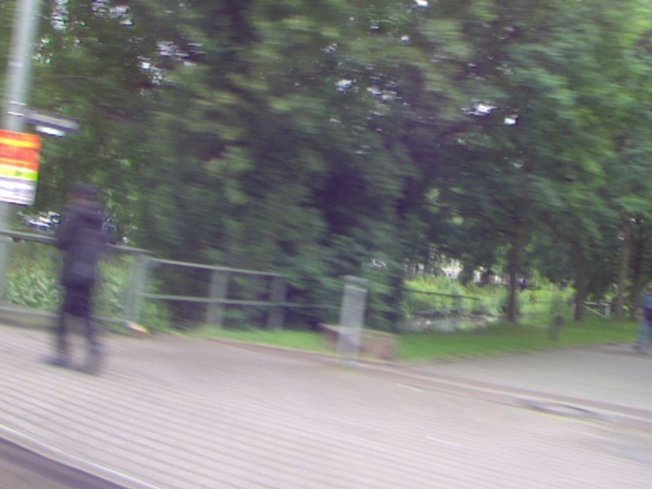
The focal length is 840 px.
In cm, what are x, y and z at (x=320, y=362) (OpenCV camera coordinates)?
(-8, 138, 1018)

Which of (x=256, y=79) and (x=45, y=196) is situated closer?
(x=256, y=79)

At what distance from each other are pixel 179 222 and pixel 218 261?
0.83 meters

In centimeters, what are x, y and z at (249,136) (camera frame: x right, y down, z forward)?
(-120, -161, 1300)

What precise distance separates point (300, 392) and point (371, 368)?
2651mm

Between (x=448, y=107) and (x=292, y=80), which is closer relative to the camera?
(x=292, y=80)

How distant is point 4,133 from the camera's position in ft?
34.4

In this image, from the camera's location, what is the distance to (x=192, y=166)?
1284 cm

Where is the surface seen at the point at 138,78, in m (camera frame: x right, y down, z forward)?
(-3.04, -2.59, 13.55)

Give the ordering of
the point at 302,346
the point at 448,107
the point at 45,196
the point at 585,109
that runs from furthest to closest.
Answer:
the point at 585,109, the point at 45,196, the point at 448,107, the point at 302,346

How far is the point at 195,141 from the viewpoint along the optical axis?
12.8 m

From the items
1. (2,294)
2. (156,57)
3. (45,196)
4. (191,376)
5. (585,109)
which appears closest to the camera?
(191,376)

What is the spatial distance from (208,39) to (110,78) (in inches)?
81.3

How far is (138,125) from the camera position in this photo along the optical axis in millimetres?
13124

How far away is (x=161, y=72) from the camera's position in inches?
516

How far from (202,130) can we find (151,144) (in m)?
1.50

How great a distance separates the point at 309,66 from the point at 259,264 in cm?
336

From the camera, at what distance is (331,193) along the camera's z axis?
17936 mm

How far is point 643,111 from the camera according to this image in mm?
24164

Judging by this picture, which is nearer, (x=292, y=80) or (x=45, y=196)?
(x=292, y=80)

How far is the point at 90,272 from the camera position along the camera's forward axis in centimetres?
744

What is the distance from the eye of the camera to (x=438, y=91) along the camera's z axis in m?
14.4

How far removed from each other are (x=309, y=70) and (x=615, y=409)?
20.9 ft
